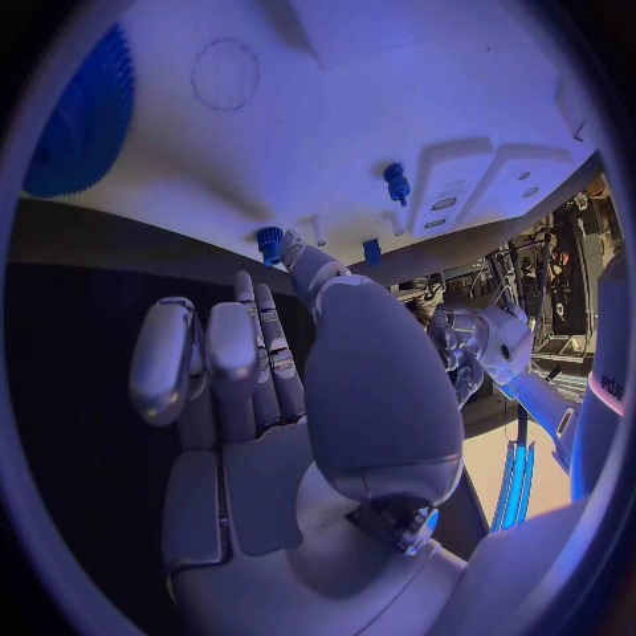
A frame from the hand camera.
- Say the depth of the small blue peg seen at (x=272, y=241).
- Approx. 13.1 centimetres.
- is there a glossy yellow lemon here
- No.
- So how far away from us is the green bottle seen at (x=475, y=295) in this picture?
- Green bottle not visible.
